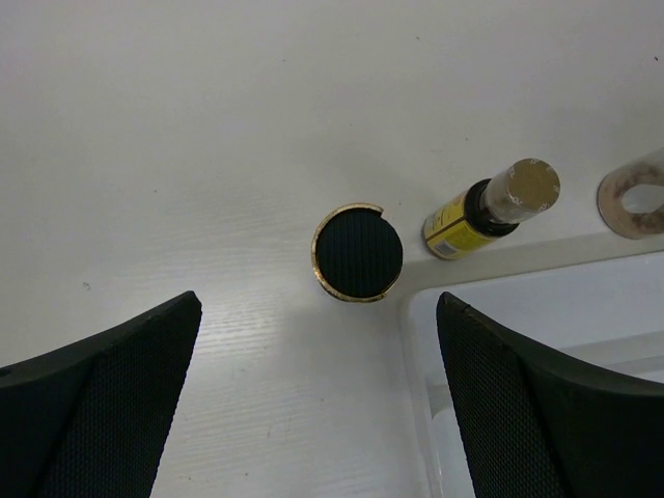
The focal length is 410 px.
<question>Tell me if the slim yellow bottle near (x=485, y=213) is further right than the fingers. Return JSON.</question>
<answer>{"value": true}</answer>
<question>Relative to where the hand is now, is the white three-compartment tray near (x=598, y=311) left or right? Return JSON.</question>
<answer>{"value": "right"}</answer>
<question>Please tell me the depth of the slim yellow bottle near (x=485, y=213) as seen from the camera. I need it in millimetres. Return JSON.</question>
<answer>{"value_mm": 231}</answer>
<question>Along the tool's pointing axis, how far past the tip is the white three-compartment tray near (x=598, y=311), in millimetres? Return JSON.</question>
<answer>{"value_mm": 98}</answer>
